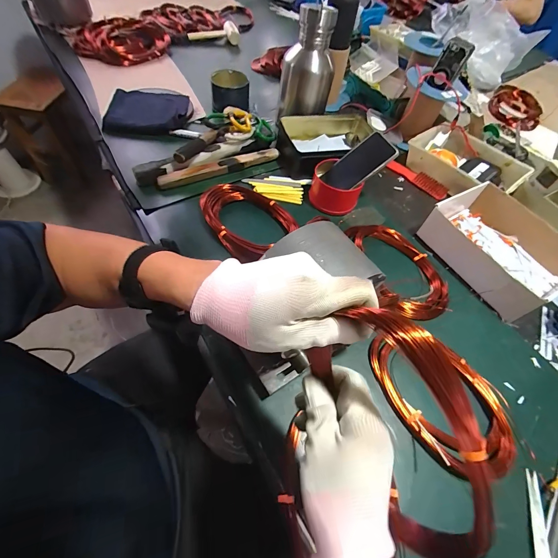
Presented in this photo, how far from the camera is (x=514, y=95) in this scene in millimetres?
1038

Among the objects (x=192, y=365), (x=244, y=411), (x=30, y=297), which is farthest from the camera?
(x=192, y=365)

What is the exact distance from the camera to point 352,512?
0.631 ft

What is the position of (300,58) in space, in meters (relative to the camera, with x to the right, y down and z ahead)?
(0.049, -0.503, 0.683)

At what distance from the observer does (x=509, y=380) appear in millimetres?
475

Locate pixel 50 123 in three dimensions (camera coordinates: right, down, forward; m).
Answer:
(-1.105, -0.753, 1.449)

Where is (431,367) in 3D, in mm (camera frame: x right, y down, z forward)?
(104, 60, 205)

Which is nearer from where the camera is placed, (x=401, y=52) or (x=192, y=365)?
(x=192, y=365)

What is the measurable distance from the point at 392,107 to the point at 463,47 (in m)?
0.191

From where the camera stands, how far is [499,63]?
1012mm

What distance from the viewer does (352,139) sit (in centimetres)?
75.9

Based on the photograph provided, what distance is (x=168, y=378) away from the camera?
517 mm

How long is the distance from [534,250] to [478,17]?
0.948m

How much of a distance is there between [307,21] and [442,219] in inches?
20.07

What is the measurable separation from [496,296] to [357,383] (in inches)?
17.01

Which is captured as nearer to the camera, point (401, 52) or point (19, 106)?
point (401, 52)

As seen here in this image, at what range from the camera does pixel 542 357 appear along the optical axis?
0.505m

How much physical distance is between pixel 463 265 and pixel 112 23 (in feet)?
4.017

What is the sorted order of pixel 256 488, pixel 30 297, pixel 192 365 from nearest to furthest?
pixel 30 297, pixel 256 488, pixel 192 365

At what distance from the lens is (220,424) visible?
1.073 m

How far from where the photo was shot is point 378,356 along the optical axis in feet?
1.558

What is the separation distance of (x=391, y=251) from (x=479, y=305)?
0.184 meters

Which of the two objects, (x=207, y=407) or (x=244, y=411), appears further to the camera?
(x=207, y=407)
